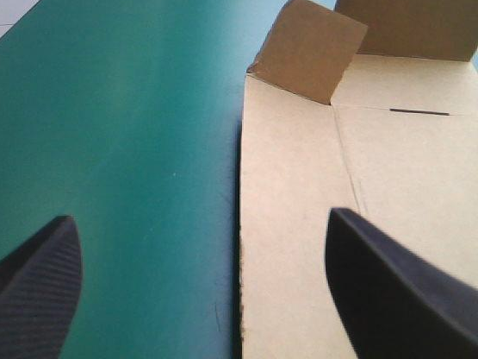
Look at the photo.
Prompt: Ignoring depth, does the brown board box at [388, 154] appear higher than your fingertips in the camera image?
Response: yes

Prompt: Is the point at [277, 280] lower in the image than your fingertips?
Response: yes

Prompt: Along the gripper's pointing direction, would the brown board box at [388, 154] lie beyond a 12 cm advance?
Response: yes

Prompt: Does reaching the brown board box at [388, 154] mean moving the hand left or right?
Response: right

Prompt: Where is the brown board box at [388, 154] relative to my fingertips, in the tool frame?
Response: 16.9 cm to the right, 8.3 cm down, 24.6 cm forward

